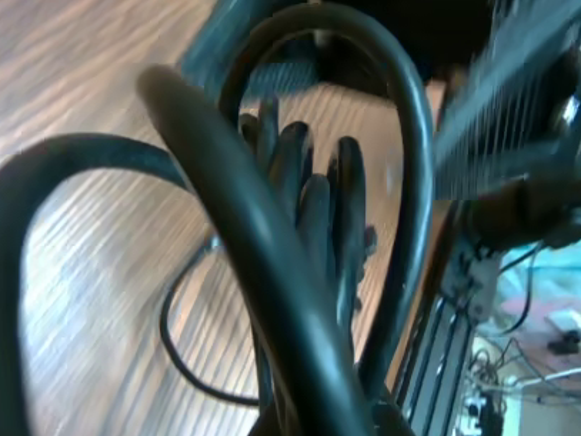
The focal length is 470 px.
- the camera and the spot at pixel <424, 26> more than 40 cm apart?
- No
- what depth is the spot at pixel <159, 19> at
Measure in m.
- 0.383 m
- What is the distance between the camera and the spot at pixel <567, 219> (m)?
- 0.349 m
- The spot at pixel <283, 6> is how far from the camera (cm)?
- 19.2 cm
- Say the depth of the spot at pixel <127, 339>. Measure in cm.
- 29.6 cm
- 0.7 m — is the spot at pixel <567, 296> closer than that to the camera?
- No
